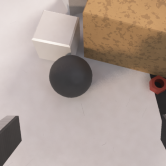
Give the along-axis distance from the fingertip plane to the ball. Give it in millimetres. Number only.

36

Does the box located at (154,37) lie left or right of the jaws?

right

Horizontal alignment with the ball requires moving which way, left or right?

left

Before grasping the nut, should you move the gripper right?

Yes.

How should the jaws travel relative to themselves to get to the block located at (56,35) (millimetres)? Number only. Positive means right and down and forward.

-35, -61, 61

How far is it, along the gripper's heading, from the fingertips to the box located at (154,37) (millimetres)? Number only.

37

